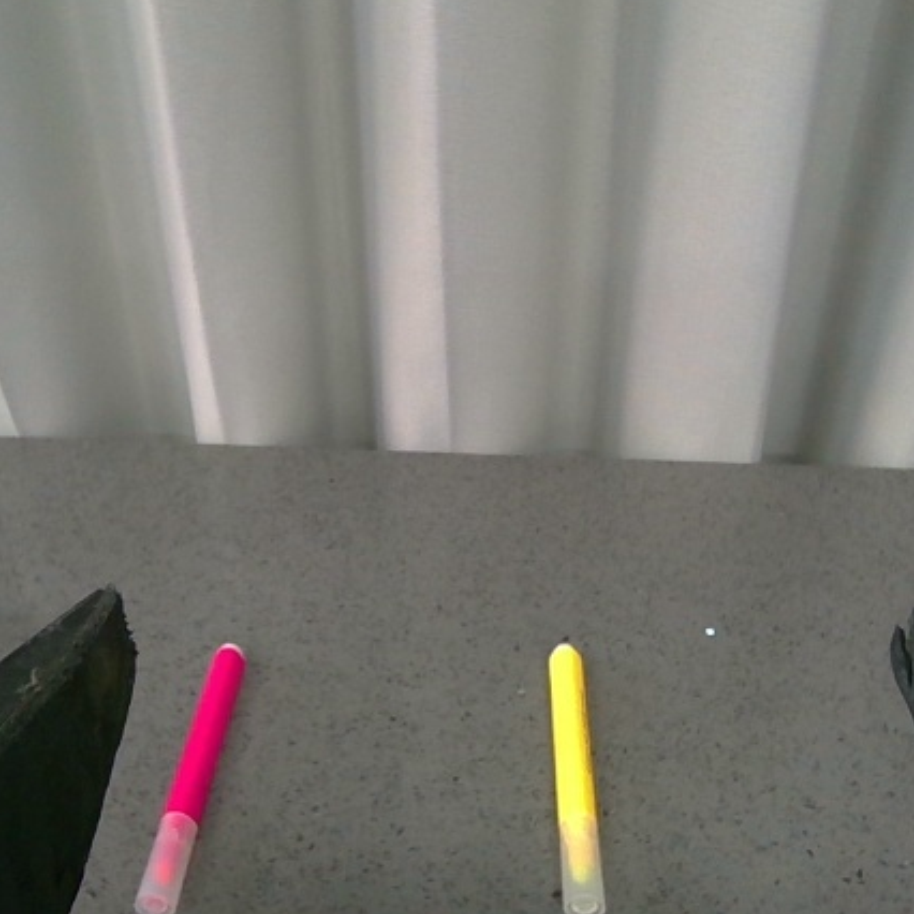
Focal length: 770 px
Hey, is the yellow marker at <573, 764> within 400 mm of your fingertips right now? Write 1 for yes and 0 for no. 1
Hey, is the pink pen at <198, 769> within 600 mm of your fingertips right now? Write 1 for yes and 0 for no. 1
